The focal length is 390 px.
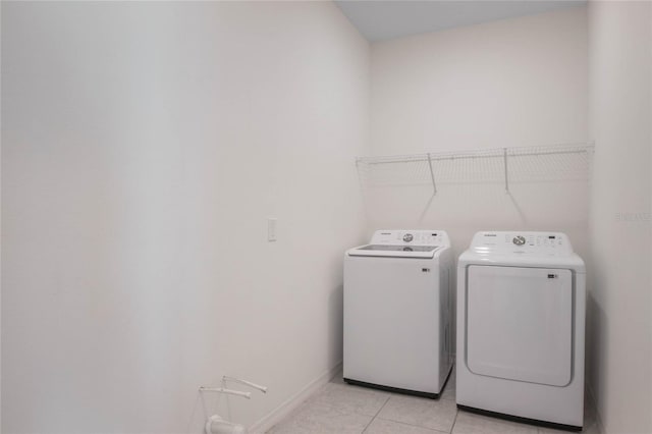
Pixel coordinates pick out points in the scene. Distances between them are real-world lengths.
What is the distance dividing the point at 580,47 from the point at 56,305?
3.28 m

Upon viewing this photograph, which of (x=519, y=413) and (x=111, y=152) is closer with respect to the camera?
(x=111, y=152)

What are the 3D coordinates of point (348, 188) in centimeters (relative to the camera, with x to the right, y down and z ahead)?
(17, -21, 295)

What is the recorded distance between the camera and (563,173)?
107 inches

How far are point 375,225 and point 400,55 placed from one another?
140cm

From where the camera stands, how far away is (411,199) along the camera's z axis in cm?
314

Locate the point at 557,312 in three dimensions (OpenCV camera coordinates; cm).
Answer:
(120, 49, 204)

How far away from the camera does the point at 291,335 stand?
219cm

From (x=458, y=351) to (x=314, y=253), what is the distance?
101 centimetres

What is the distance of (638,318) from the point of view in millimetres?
1385

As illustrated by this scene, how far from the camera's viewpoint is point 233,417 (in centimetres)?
173

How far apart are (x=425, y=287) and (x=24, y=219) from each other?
1971 mm

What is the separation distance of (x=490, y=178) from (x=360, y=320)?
56.1 inches

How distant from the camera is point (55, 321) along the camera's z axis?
106 cm

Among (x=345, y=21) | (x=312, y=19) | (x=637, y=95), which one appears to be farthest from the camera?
(x=345, y=21)

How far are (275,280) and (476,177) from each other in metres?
1.78

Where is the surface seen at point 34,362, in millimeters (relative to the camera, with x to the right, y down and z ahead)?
(-747, 372, 1009)

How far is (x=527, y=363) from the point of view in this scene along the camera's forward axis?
82.0 inches

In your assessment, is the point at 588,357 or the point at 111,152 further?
the point at 588,357

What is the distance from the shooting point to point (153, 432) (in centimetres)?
134

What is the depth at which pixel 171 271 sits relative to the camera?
4.66 ft

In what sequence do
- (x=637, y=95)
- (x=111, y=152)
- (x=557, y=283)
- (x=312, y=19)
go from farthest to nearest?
(x=312, y=19)
(x=557, y=283)
(x=637, y=95)
(x=111, y=152)

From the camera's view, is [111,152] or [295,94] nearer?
[111,152]
